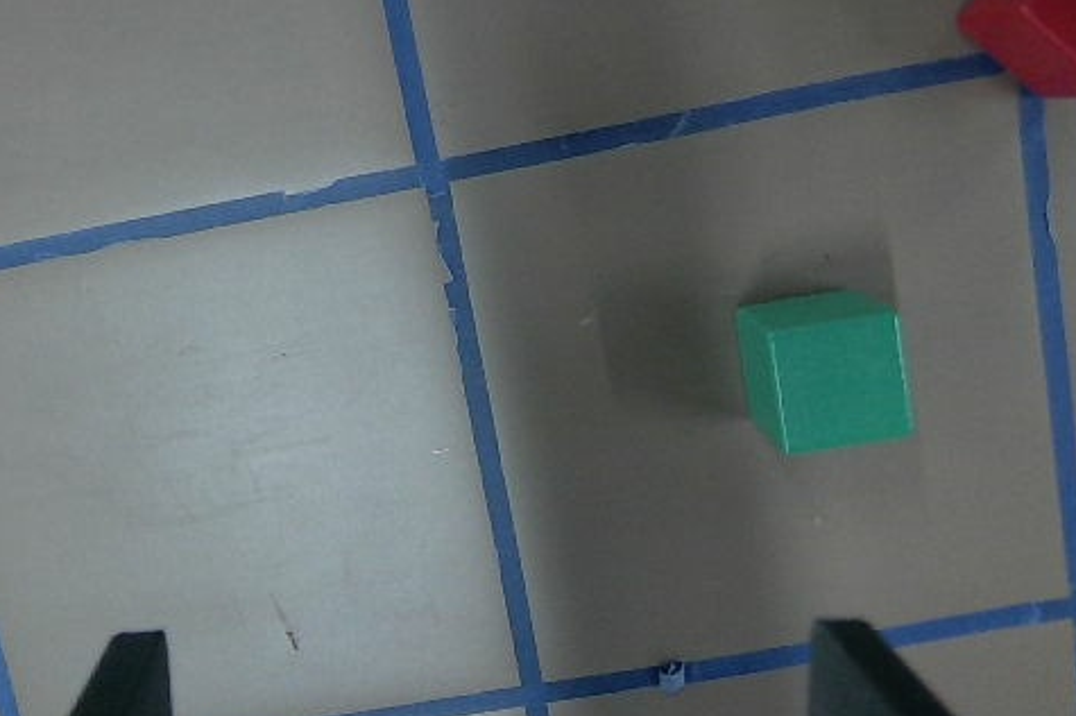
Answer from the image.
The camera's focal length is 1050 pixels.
is the green block at (825, 368) too wide for a gripper opening of 10 centimeters? Return a boolean.
false
In the photo, is the green block at (825, 368) further right or further left than the red block at (1045, 16)?
left
